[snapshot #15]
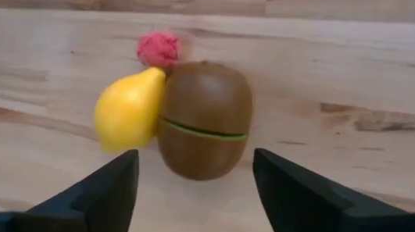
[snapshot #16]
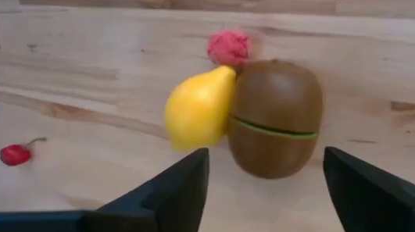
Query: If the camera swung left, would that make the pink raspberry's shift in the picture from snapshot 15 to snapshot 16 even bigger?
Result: Yes
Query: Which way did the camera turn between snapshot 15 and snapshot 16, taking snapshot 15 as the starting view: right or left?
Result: Left
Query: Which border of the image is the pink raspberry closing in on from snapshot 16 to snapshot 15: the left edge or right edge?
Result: Left edge
